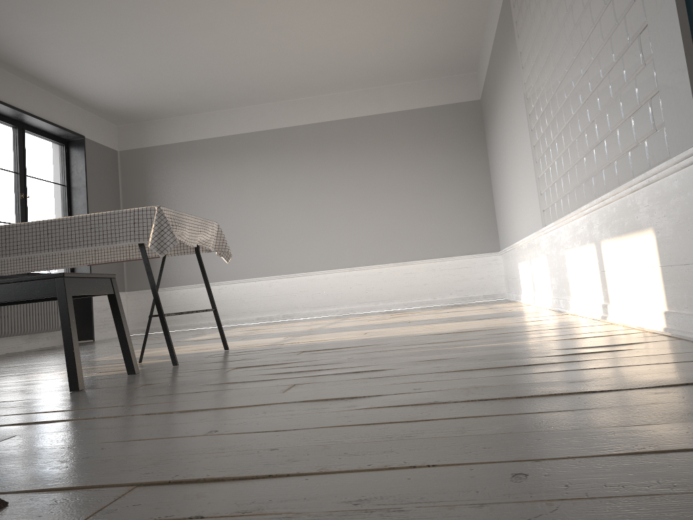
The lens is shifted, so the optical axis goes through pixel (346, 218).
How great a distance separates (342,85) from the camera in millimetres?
7953

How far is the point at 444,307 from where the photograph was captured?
6909 millimetres

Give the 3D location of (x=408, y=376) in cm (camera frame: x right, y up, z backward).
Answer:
(18, -47, -178)

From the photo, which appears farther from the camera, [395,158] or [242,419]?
[395,158]

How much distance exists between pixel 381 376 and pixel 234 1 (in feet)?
14.9

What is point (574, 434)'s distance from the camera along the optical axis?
96cm

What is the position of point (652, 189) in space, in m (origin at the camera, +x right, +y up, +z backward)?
(1.15, 0.11, -2.24)

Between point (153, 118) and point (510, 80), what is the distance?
5.31m

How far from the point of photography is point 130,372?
2674mm

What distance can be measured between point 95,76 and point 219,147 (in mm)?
2009

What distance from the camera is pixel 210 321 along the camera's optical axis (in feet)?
26.7

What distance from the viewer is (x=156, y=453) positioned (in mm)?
1128

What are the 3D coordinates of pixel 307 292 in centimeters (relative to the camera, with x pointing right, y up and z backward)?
(-52, -98, -798)

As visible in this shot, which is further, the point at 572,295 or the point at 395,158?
the point at 395,158

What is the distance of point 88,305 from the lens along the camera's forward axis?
7.46m

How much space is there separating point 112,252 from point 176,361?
1.24 m

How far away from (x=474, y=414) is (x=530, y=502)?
1.64 ft

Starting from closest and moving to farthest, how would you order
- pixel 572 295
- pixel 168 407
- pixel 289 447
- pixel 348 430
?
pixel 289 447, pixel 348 430, pixel 168 407, pixel 572 295

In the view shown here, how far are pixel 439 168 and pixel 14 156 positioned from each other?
5.12 meters

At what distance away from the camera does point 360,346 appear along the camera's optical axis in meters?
2.94

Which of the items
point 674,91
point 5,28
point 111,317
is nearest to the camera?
point 674,91

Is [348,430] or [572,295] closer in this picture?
[348,430]

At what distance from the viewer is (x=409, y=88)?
8.08 m
